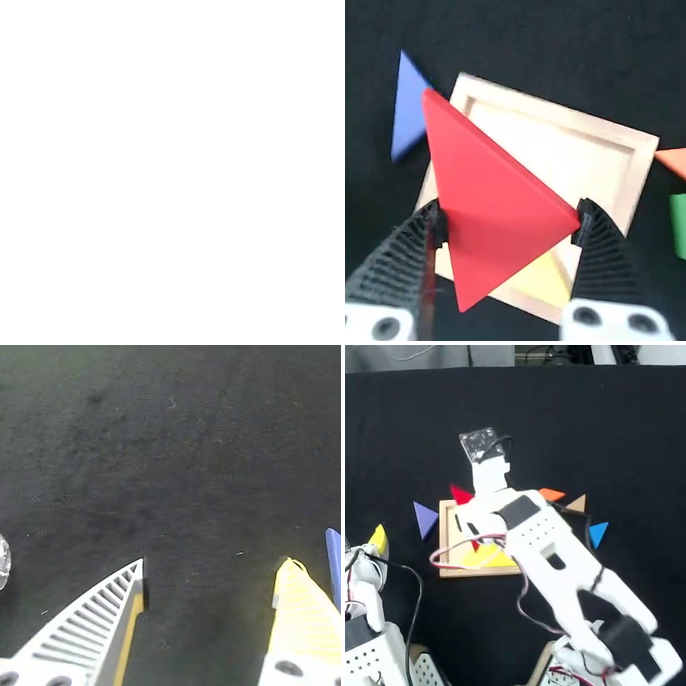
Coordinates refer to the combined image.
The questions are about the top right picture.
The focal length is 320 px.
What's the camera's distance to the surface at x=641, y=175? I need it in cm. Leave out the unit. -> 18.4
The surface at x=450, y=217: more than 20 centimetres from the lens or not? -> no
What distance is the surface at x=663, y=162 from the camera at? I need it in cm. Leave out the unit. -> 18.5
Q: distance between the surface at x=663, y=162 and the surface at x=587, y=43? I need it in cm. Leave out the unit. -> 8.3
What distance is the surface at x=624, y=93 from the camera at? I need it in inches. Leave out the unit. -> 7.5
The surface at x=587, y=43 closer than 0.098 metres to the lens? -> no
